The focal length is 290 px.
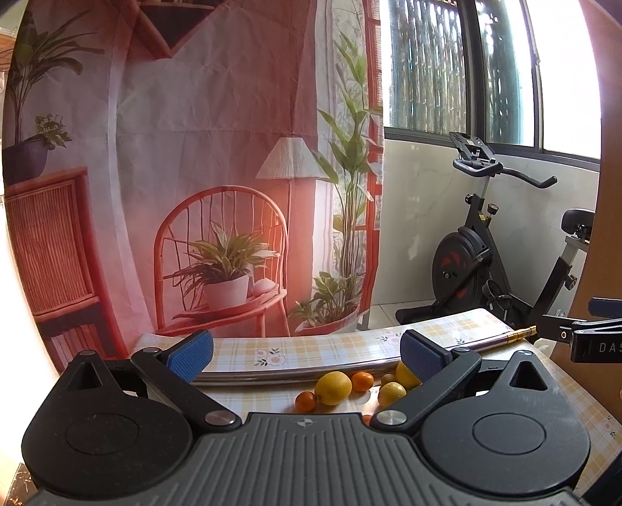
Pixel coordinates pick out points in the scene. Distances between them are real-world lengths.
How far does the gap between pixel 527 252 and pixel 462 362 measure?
4.845ft

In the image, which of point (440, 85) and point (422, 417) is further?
point (440, 85)

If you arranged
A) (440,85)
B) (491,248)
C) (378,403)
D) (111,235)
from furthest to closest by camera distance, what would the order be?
(440,85) > (491,248) > (111,235) > (378,403)

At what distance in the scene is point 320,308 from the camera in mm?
1073

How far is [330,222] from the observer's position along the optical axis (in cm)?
97.6

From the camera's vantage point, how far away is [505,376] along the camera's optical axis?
68 mm

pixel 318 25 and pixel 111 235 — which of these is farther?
pixel 318 25

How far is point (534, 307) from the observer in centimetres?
83.3

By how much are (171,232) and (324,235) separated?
1.706ft

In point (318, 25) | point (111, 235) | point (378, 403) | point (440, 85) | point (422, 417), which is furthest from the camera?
point (440, 85)

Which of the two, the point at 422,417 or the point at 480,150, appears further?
the point at 480,150

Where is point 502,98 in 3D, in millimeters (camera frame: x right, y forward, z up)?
(1181, 1216, 992)

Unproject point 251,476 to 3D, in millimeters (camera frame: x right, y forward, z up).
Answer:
(-10, 43, -39)

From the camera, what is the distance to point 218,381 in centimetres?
46.4

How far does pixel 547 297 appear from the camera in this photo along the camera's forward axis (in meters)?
0.765

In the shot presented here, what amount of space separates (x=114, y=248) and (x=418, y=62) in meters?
1.878

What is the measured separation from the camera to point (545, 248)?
1.013 meters

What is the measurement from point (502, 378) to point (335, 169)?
0.921 m

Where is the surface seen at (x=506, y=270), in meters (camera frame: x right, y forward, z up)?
(1.056, 1.251, -0.033)

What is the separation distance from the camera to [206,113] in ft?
1.921

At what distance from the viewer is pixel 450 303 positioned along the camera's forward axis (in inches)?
54.29

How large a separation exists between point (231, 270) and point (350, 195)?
1.662ft

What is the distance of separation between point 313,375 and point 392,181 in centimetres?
125.7
